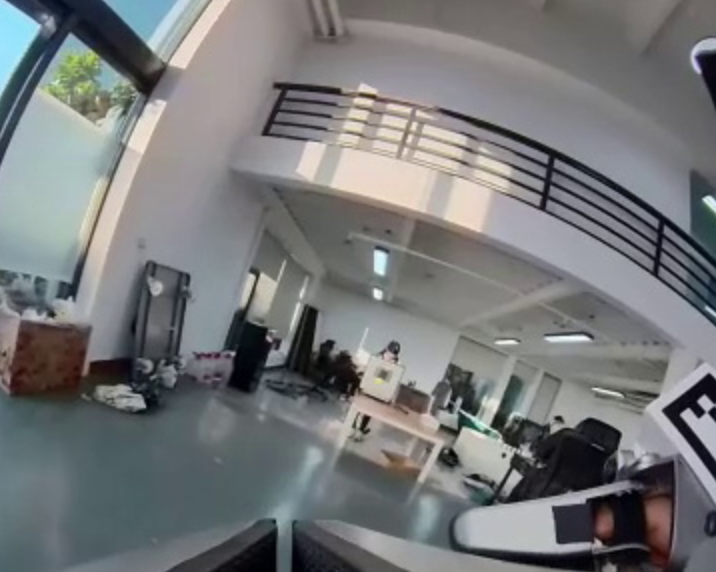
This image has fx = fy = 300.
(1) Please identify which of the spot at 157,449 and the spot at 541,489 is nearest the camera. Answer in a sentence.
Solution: Between the spot at 157,449 and the spot at 541,489, the one that comes first in depth is the spot at 157,449.
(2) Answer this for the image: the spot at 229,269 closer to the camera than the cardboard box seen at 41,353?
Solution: no
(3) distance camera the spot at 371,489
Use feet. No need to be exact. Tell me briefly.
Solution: The depth of the spot at 371,489 is 7 ft.
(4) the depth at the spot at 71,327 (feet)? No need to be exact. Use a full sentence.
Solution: The distance from the camera to the spot at 71,327 comes out to 5 ft.
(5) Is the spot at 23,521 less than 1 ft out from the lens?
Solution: no
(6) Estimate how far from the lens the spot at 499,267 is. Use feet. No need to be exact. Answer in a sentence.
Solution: Relative to the camera, the spot at 499,267 sits at a depth of 13 ft.
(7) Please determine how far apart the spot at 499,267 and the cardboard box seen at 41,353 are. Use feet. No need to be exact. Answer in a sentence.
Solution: The straight-line distance between the spot at 499,267 and the cardboard box seen at 41,353 is 16 ft.
